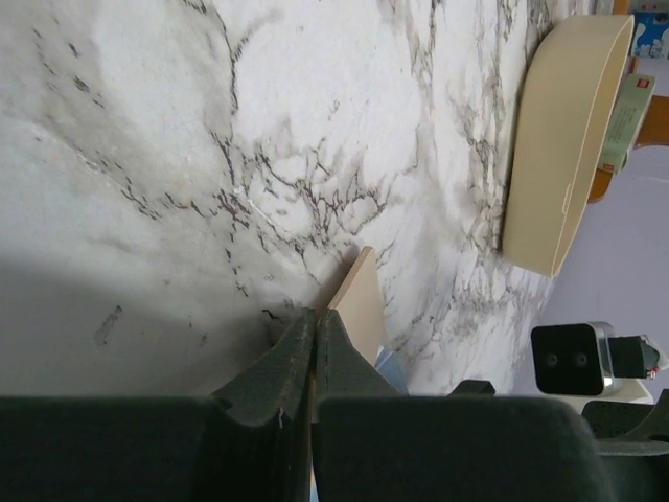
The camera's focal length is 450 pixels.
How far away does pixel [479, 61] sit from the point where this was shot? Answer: I'd estimate 219 mm.
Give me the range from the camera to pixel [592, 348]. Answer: Estimated at 252 mm.
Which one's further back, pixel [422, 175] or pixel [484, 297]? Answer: Pixel [484, 297] is further.
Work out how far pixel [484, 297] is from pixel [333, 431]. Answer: Around 373 mm, point to point.
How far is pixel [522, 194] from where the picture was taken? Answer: I'd say 321 mm.
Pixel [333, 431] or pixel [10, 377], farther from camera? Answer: Pixel [10, 377] is the farther one.
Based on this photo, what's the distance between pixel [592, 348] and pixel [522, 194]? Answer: About 119 mm.
